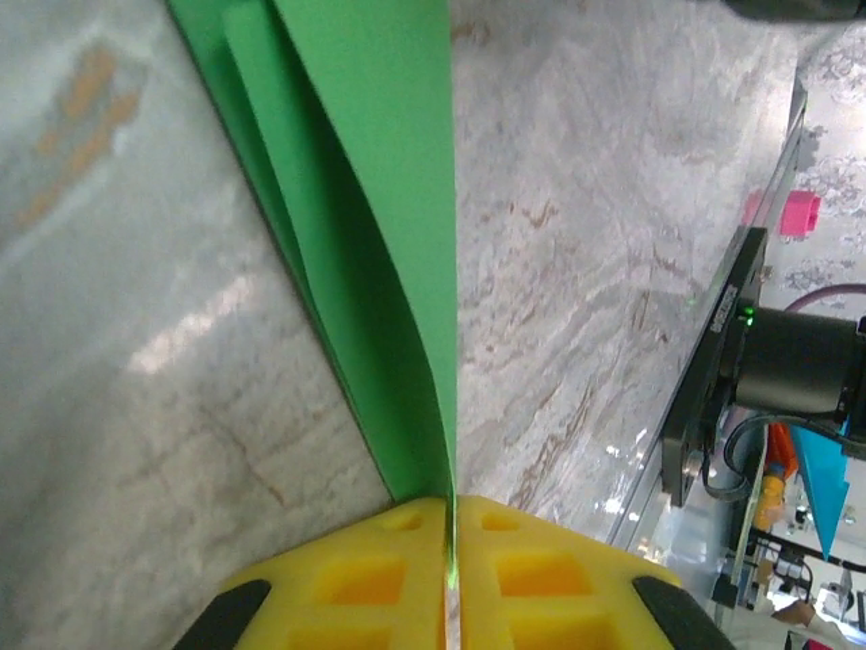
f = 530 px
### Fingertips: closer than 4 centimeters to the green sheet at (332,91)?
No.

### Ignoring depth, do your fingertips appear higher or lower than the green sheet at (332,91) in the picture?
Lower.

